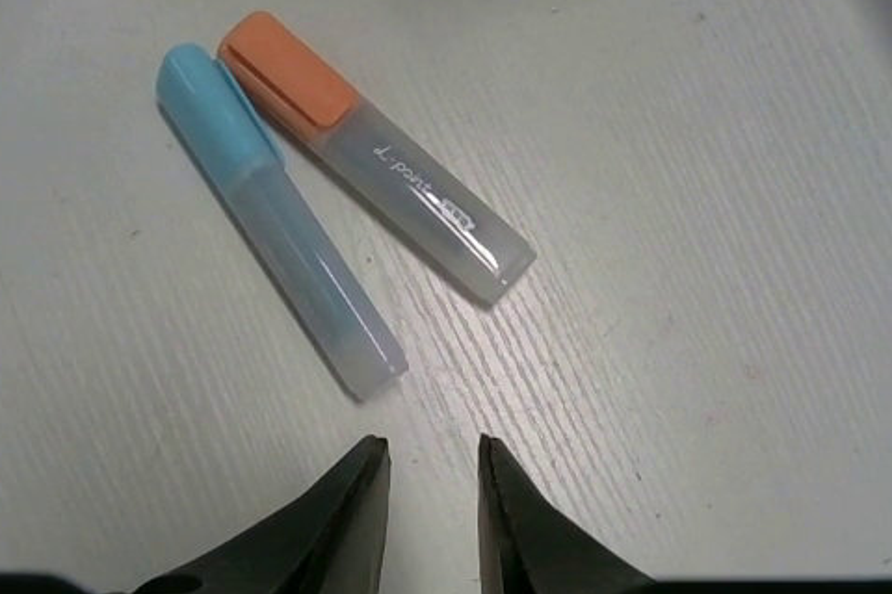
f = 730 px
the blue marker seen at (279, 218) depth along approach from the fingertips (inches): 3
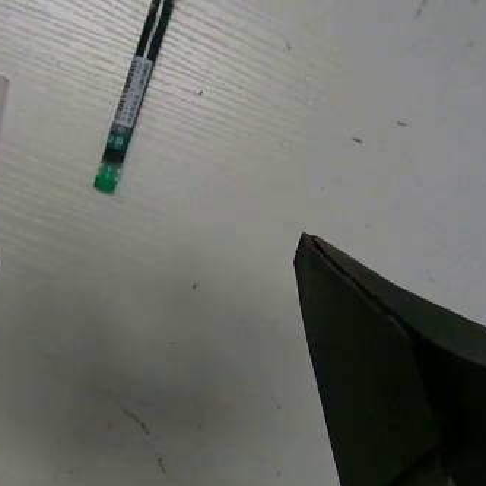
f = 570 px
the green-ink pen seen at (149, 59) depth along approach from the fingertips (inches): 4
